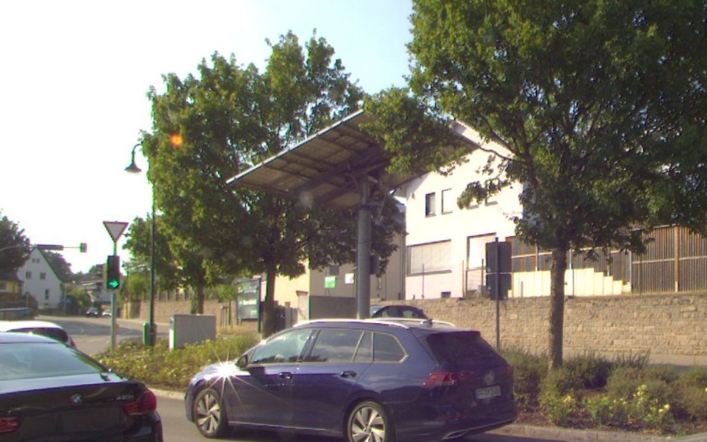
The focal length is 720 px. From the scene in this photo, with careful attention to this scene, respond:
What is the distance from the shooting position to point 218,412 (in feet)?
30.0

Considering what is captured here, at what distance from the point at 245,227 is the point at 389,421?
36.8 ft

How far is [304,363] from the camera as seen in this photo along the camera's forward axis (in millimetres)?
8283

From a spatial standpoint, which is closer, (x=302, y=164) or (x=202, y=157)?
(x=302, y=164)

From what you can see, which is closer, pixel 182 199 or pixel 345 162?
pixel 345 162

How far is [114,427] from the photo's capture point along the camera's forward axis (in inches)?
218

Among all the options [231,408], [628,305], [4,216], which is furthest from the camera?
[4,216]

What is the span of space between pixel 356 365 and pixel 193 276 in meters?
24.5

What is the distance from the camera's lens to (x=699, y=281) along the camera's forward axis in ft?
81.4

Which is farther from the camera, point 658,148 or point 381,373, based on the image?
point 658,148

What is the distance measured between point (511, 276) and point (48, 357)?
9.46 m

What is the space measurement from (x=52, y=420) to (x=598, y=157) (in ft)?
30.3

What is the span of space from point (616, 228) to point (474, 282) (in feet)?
92.0

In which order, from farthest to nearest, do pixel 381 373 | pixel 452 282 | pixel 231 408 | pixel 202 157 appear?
1. pixel 452 282
2. pixel 202 157
3. pixel 231 408
4. pixel 381 373

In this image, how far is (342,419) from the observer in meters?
7.72

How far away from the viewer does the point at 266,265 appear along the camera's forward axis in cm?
2006

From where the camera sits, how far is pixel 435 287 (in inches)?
1649

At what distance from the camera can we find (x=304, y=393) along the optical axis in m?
8.14

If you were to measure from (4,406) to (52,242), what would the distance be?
5418cm

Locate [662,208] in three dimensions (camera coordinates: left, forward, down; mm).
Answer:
(-3977, 8842, -175)

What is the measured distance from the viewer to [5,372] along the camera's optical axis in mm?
6803

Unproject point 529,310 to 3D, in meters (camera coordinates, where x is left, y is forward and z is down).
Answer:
(-7.32, 28.96, 3.52)

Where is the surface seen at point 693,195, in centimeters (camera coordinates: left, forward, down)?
(-466, 939, -38)
